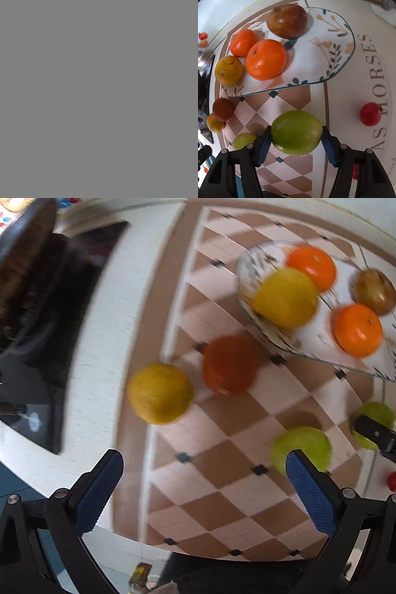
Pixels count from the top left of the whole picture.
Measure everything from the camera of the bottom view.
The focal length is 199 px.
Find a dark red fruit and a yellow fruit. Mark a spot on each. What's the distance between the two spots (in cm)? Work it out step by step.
Dark red fruit: at (229, 365), depth: about 15.9 cm
Yellow fruit: at (159, 398), depth: about 16.3 cm
Offset across the image: about 6.3 cm
Depth offset = 16.3 - 15.9 = 0.4 cm
Straight-line distance = sqrt(offset across the image^2 + depth offset^2) = sqrt(6.3^2 + 0.4^2) = 6.3 cm
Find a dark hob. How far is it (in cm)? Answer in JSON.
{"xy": [56, 367], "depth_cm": 22.7}
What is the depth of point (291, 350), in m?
0.177
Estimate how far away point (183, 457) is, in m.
0.206
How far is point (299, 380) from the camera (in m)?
0.201
